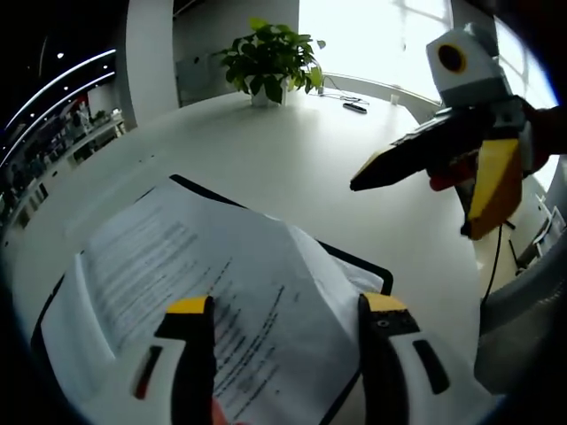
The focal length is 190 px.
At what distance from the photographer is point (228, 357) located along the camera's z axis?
87 millimetres

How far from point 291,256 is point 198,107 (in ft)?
2.926

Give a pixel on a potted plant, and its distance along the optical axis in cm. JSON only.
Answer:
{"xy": [270, 62], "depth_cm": 44.6}

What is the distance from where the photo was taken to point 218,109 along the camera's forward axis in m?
0.623

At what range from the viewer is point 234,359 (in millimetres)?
86

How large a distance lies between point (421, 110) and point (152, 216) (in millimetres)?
2303

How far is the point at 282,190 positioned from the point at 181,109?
918mm

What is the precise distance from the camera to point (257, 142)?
337mm

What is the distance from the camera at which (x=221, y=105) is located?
26.86 inches

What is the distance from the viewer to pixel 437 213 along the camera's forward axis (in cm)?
19.9

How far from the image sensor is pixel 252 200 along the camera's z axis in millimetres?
212

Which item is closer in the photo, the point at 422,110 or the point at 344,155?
the point at 344,155

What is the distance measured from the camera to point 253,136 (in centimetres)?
36.4

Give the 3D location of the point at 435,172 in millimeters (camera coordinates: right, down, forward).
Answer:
(124, -33, 116)

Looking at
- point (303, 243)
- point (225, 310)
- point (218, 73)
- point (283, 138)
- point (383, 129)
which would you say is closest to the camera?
point (225, 310)

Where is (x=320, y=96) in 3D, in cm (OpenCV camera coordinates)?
(18.4, -61.8, 85.0)

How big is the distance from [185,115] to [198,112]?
55 mm

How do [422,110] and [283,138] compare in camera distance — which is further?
[422,110]
